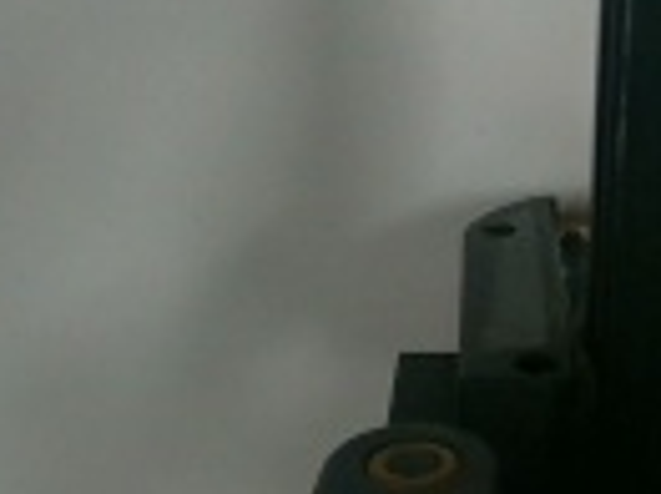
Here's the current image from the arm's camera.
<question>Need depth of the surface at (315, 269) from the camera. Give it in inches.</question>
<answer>7.4 in</answer>
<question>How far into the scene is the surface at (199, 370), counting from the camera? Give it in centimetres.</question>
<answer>19.4 cm</answer>
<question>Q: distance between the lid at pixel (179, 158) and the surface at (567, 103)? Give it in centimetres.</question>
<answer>6.4 cm</answer>
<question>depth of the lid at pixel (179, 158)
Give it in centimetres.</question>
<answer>18.5 cm</answer>
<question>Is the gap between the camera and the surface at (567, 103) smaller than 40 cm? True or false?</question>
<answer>true</answer>
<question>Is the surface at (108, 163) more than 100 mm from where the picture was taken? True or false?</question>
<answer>true</answer>
